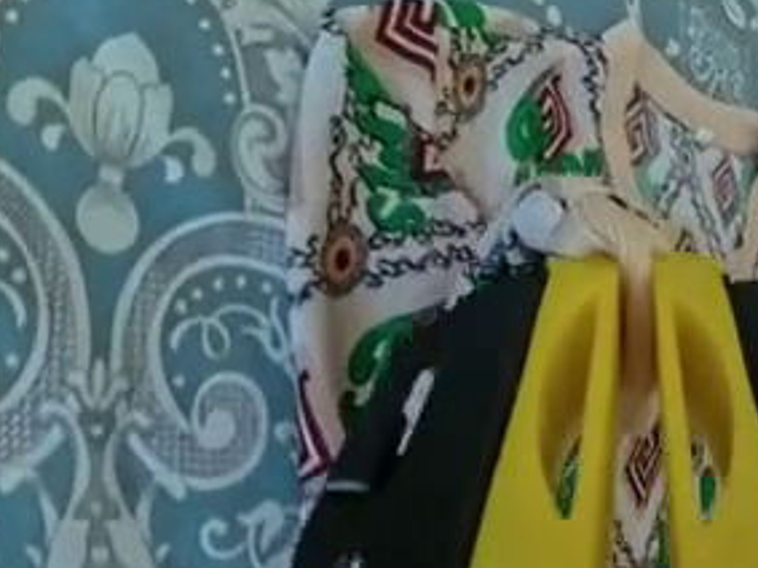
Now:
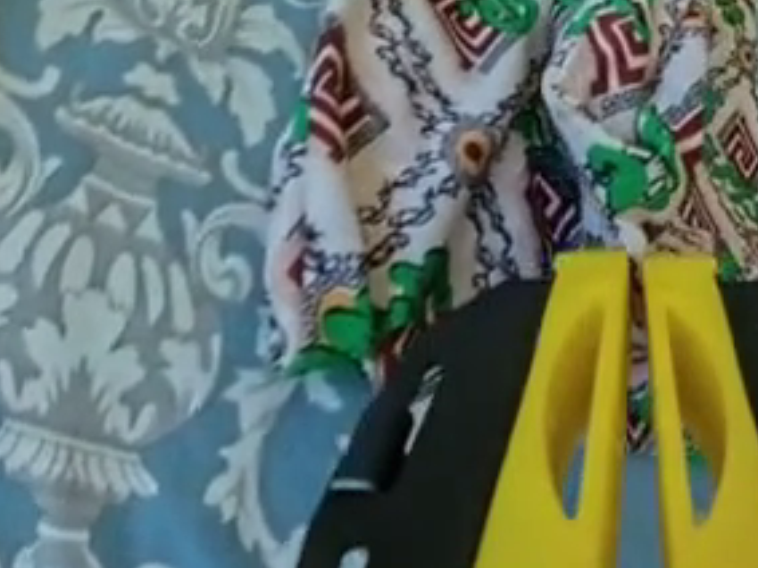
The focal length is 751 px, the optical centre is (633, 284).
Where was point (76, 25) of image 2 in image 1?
out of view
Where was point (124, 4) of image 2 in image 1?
out of view
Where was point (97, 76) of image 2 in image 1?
out of view
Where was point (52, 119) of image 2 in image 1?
out of view
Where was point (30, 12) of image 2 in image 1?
out of view
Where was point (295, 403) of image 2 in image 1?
out of view
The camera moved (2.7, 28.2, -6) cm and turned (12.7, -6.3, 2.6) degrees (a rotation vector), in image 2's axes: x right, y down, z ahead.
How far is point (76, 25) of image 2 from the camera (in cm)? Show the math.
In image 1: out of view, so can't triangulate
Depth by eye ≈ 21.0 cm
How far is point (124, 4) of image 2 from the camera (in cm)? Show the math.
In image 1: out of view, so can't triangulate
Depth by eye ≈ 22.6 cm
